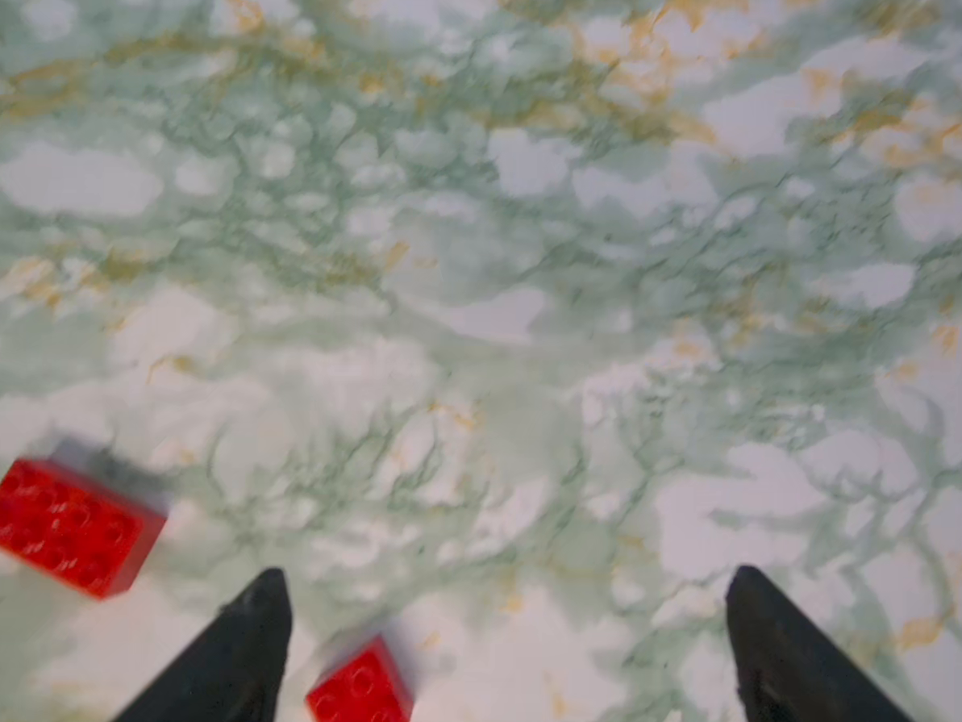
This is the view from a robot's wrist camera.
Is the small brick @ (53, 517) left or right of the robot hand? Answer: Left.
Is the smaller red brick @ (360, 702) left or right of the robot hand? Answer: Left.
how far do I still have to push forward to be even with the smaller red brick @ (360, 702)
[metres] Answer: About 0.064 metres.
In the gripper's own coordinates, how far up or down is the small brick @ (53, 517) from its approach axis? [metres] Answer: Down 0.094 metres.
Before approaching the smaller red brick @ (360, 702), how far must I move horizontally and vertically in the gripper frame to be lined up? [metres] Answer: Left 0.056 metres; down 0.150 metres.
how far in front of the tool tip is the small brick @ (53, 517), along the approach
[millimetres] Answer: About 100 millimetres.
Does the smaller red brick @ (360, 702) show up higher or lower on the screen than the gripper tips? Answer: Lower.
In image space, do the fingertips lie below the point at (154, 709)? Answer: No.
